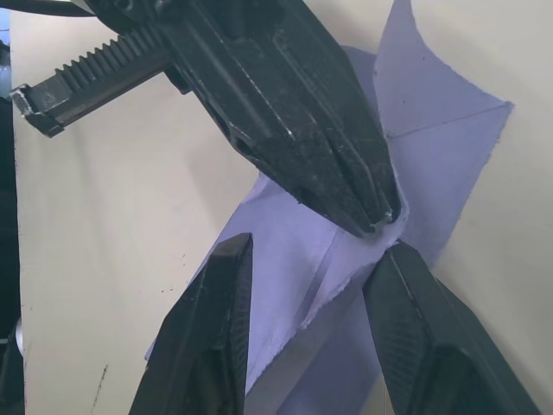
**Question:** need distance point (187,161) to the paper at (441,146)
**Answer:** 11.1 cm.

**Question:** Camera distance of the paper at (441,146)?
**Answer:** 10.0 cm.

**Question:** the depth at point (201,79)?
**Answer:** 7.8 cm.

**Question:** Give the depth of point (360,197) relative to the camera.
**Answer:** 7.6 cm.

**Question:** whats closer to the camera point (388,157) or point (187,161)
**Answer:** Point (388,157).

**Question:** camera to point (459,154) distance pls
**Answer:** 9.8 cm.

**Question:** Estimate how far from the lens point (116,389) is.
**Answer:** 12.8 cm.

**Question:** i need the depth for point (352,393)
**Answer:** 8.1 cm.

